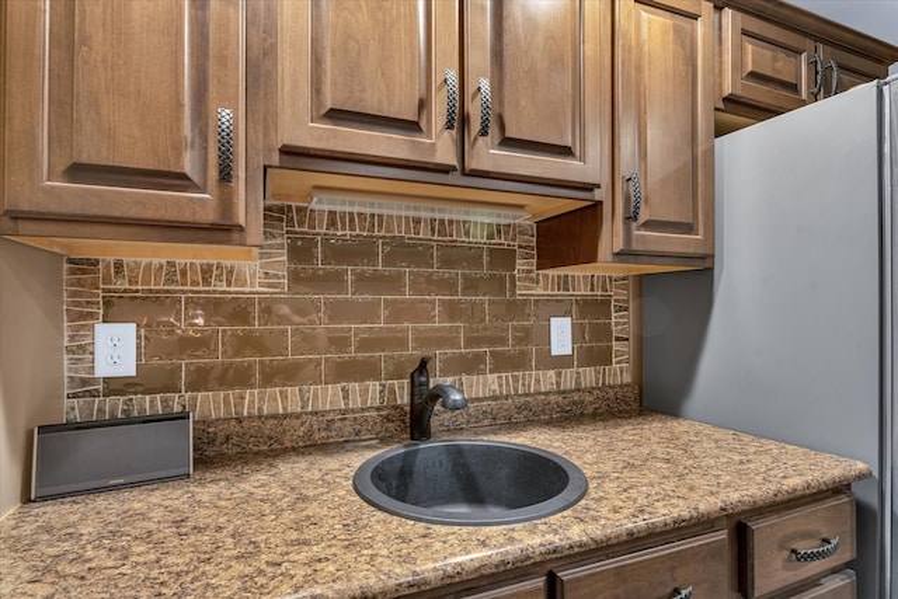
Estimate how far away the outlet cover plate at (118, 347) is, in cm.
109.5
